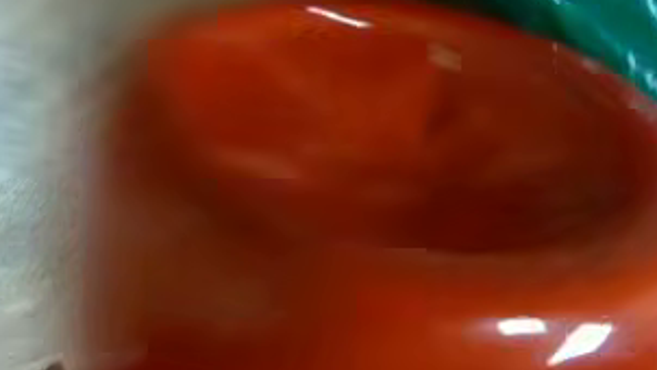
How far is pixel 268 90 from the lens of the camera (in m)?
0.088

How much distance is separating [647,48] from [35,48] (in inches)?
3.08

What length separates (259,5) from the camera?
0.293 feet

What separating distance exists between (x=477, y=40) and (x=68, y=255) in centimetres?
6.6

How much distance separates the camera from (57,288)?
10.8cm

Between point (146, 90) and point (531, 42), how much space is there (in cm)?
4.8

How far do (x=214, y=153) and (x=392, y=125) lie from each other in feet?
0.073

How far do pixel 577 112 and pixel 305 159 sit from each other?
1.34 inches

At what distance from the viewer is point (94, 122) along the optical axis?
0.316ft

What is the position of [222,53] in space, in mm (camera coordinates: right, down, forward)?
(-13, -17, 88)

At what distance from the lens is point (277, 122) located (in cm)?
8.7

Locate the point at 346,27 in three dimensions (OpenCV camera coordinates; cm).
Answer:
(0.2, -2.0, 8.7)

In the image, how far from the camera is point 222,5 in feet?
0.296

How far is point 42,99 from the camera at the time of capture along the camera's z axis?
0.306ft

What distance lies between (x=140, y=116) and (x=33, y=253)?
0.103 ft

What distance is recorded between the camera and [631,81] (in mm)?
90

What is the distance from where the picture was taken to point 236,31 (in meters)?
0.088

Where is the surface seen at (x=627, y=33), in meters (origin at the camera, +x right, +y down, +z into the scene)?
(0.038, -0.019, 0.087)
